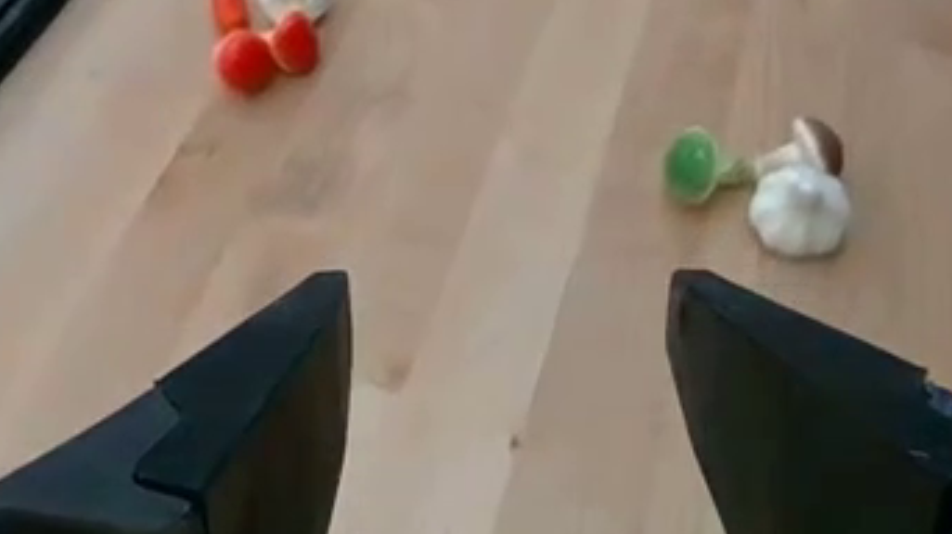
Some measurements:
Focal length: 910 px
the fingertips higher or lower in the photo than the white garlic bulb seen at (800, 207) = lower
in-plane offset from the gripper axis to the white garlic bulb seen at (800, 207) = right 13.0 centimetres / down 7.4 centimetres
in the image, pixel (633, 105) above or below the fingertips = above
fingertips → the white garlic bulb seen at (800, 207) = 26.4 centimetres
